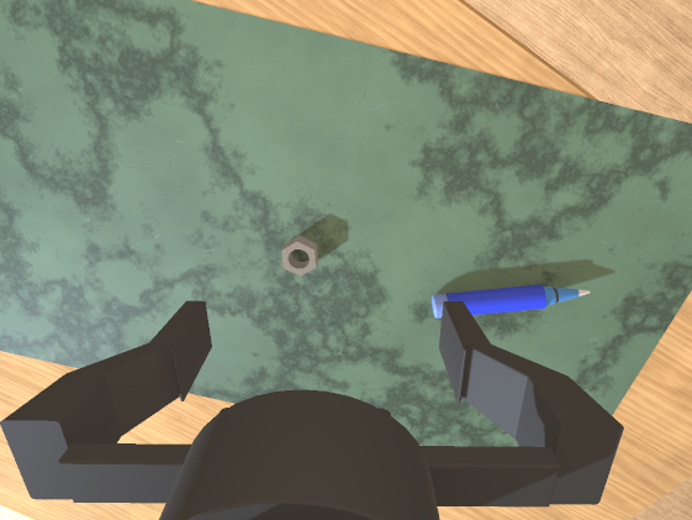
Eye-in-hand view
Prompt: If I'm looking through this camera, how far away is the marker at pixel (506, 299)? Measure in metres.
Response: The depth is 0.236 metres.

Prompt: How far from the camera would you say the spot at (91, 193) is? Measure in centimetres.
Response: Around 23.8 centimetres.

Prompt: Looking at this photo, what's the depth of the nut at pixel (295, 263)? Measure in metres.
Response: It's 0.244 metres away.

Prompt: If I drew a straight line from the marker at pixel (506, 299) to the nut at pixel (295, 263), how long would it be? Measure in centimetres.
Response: Somewhere around 12.5 centimetres.

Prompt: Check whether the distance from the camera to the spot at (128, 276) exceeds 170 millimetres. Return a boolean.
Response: true

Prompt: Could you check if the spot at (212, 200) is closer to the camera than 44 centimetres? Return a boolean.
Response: true

